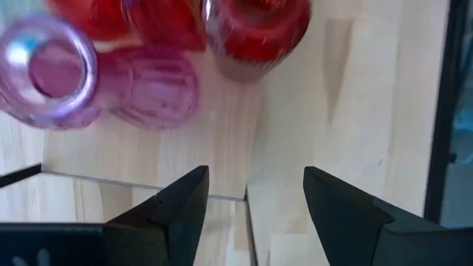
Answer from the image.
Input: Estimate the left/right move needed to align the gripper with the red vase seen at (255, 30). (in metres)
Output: left: 0.003
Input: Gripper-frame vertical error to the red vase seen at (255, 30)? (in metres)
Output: up: 0.062
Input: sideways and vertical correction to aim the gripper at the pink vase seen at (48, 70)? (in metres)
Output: left: 0.075; up: 0.048
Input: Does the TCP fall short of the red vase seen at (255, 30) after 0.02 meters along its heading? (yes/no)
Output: No
